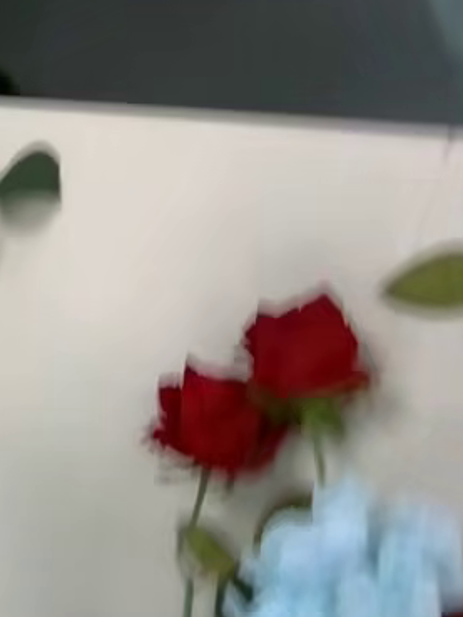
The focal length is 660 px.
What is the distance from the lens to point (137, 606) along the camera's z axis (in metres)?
0.489

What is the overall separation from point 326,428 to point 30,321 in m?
0.327

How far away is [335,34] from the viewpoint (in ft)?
4.507

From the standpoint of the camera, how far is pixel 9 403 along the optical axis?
1.984 feet

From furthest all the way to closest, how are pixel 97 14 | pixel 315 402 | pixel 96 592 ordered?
1. pixel 97 14
2. pixel 96 592
3. pixel 315 402

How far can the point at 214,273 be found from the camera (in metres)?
0.519

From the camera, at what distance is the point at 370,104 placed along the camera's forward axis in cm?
130.1

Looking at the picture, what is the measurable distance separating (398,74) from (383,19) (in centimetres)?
13.6

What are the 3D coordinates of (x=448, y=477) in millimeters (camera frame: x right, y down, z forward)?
(130, 101, 402)

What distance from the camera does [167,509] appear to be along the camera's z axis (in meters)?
0.494

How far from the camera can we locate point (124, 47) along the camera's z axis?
5.530 ft

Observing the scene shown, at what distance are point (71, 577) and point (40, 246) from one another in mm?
301

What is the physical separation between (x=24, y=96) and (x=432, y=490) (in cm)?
176.2

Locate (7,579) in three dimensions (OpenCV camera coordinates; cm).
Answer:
(-19.3, 23.4, 56.0)

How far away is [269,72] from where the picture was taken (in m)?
1.437

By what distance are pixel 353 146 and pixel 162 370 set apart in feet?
0.738

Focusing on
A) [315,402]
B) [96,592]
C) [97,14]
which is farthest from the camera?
[97,14]

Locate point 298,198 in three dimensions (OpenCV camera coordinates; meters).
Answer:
(0.050, -0.083, 0.495)

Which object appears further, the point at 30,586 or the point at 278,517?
the point at 30,586

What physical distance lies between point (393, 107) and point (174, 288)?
0.902m

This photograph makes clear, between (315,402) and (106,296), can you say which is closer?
(315,402)

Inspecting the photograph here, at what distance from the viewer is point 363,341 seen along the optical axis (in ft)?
1.464
